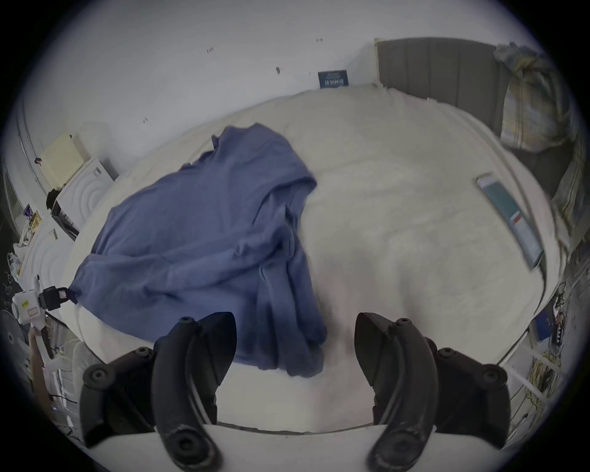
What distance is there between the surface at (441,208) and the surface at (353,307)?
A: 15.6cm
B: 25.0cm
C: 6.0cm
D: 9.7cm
A: 15.6cm
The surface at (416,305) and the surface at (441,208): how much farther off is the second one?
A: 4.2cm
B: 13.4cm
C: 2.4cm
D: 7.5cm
A: 4.2cm
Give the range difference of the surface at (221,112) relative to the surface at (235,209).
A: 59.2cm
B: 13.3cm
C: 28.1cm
A: 59.2cm
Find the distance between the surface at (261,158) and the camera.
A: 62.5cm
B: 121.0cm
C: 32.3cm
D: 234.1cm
C: 32.3cm
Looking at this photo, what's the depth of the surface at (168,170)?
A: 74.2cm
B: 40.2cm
B: 40.2cm
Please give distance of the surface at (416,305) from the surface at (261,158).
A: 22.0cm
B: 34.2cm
B: 34.2cm
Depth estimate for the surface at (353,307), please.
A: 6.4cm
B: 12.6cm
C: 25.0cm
B: 12.6cm
